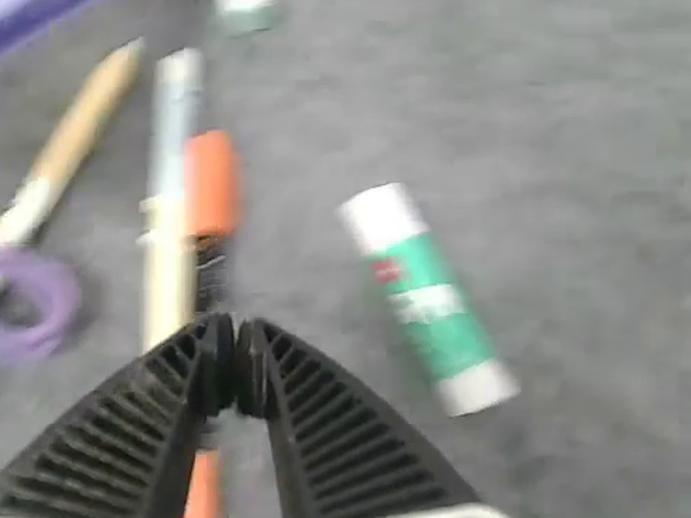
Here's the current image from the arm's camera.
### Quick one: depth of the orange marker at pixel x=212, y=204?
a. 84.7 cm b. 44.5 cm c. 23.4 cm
c

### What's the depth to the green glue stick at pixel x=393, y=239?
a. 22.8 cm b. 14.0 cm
a

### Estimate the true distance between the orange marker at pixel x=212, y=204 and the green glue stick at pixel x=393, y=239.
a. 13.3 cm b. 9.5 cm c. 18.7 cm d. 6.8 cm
d

